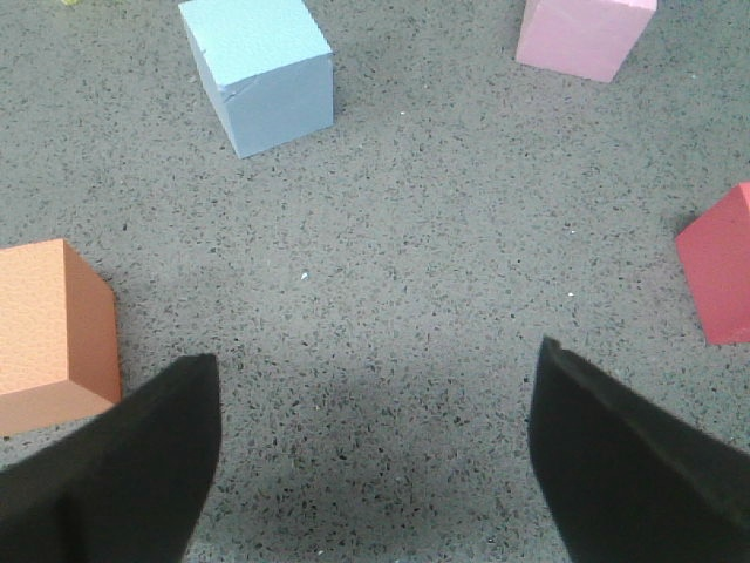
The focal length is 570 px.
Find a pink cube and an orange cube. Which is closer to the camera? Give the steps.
Pink cube: pixel (581, 38), depth ~ 34.6 cm
Orange cube: pixel (59, 331), depth ~ 22.1 cm
Comparison: 22.1 < 34.6
Closer: orange cube
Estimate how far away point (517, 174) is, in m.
0.338
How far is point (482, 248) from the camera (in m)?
0.316
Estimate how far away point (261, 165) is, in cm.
33.0
